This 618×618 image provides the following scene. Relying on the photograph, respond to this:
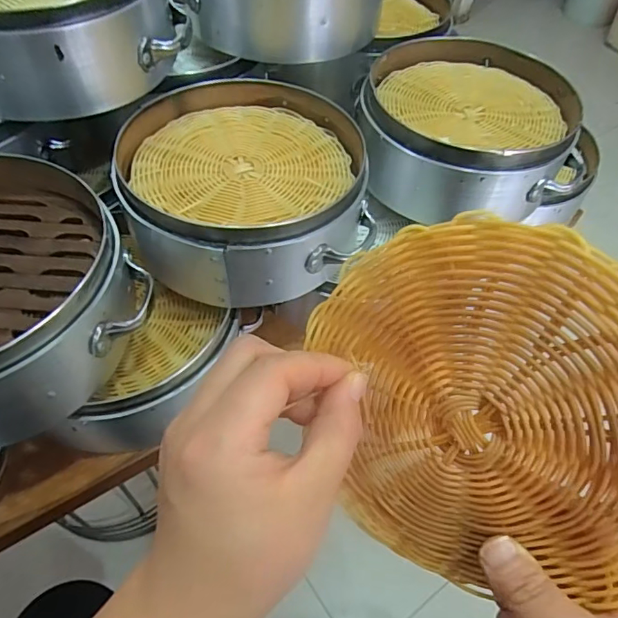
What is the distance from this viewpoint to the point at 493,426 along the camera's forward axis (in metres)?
0.203

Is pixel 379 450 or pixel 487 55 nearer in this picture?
pixel 379 450

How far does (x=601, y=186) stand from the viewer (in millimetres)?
2024

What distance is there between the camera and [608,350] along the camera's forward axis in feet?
0.573

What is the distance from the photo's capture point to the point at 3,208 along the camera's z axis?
1.207 ft

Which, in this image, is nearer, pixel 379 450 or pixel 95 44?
pixel 379 450

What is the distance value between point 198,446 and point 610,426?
0.496ft

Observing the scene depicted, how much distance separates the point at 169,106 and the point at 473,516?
389 millimetres

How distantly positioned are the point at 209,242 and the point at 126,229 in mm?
99

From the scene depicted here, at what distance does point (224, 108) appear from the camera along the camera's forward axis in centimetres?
45.1

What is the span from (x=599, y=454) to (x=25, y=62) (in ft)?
1.487

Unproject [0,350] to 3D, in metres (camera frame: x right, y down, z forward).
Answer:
(-0.164, 0.022, 0.262)

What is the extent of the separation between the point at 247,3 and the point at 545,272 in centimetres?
40.3

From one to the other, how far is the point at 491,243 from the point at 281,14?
15.01 inches

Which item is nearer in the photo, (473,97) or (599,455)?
(599,455)

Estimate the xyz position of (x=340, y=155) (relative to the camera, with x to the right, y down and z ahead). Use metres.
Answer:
(0.027, -0.129, 0.417)

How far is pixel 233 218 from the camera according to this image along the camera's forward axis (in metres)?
0.364

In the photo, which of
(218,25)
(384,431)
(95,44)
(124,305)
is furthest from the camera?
(218,25)

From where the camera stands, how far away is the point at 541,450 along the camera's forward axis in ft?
0.648

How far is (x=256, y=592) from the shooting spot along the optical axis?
0.184 m

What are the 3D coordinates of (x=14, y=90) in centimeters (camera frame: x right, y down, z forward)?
(-23.2, -17.2, 38.9)

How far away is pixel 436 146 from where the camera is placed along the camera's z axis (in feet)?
1.297

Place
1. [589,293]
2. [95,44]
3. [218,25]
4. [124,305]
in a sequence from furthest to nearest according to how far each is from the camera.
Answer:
1. [218,25]
2. [95,44]
3. [124,305]
4. [589,293]
